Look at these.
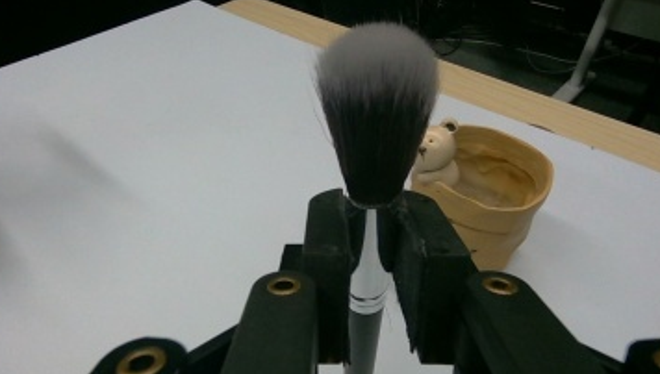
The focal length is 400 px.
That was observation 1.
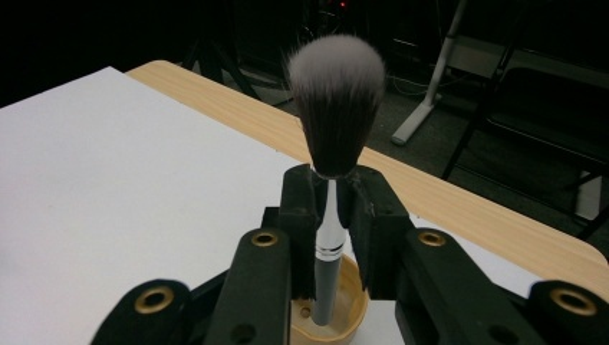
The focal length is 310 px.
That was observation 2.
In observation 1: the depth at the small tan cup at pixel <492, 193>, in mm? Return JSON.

{"estimate_mm": 271}

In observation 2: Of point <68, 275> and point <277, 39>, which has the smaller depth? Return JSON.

{"estimate": "point <68, 275>"}

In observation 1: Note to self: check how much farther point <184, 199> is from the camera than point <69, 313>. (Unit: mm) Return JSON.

{"estimate_mm": 72}

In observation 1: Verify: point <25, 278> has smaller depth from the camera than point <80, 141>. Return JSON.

{"estimate": true}

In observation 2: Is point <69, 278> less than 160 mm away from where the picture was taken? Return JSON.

{"estimate": false}

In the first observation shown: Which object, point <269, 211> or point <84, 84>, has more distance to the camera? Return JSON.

{"estimate": "point <84, 84>"}

